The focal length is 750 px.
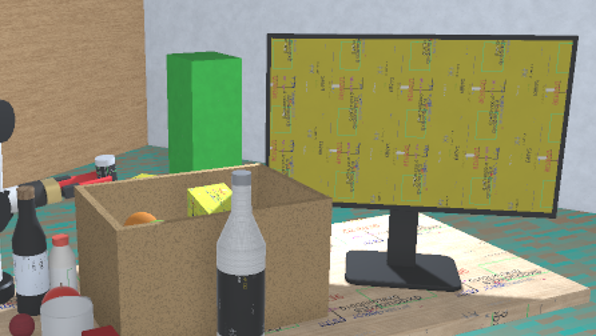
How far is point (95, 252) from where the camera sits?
1233mm

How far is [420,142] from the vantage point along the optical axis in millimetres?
1484

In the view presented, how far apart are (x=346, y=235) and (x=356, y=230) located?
45 mm

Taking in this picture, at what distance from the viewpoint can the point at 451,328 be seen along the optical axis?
1.36 m

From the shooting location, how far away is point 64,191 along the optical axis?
66.31 inches

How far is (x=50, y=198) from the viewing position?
5.505 ft

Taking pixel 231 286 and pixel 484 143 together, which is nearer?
pixel 231 286

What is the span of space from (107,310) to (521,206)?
0.81 metres

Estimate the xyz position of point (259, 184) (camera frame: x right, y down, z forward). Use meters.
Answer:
(-0.076, 0.034, 1.490)

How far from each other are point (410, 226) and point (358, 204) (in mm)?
112

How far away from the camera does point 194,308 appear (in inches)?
47.42

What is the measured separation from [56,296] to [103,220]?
18.5cm

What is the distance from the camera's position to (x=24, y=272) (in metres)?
1.27

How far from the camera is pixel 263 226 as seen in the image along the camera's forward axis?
4.050 ft

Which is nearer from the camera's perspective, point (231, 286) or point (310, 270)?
point (231, 286)

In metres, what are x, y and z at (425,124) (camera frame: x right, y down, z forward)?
(0.239, -0.082, 1.474)
